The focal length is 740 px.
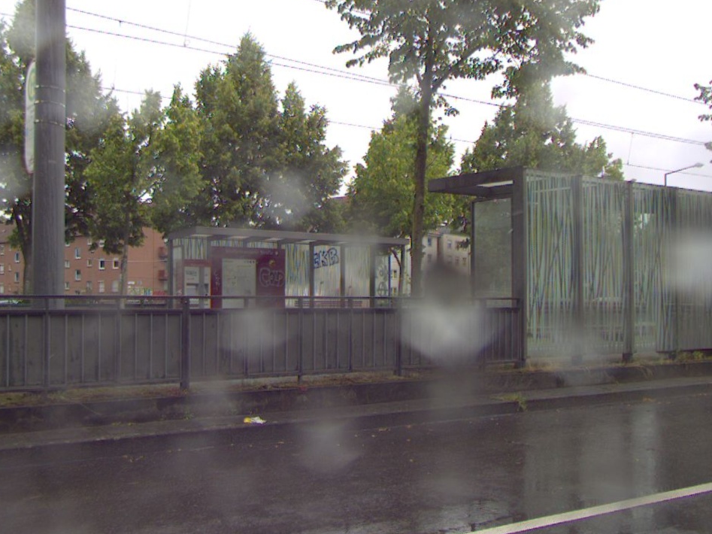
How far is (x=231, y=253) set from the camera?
70.4 feet

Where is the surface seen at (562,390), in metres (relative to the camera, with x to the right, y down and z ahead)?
(2.62, 1.54, 9.97)

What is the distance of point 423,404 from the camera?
8.56 meters

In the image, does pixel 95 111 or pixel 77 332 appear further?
pixel 95 111

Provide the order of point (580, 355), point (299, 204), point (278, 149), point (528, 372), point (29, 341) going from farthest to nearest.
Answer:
point (299, 204), point (278, 149), point (580, 355), point (528, 372), point (29, 341)

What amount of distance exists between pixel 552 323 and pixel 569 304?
393 mm

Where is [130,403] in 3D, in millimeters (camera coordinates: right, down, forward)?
(-2192, 1270, 6953)

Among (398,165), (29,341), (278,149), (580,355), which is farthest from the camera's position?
(278,149)

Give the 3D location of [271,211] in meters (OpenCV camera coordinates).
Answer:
(-4.29, -2.69, 37.06)

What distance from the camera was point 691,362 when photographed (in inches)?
502

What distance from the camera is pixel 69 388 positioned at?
22.5ft

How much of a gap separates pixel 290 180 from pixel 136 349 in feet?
88.6

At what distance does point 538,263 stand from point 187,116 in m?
11.4

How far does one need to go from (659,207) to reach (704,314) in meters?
2.01

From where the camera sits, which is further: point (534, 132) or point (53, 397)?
point (534, 132)

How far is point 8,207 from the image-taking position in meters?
29.0

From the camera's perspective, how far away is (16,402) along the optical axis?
20.5ft

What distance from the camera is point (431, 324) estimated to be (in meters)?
9.62

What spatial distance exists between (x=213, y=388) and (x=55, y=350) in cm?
165

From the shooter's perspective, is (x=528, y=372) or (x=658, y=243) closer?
(x=528, y=372)

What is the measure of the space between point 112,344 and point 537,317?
20.3 feet

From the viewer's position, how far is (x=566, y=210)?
11.3 m

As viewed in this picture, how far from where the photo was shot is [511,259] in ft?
35.0
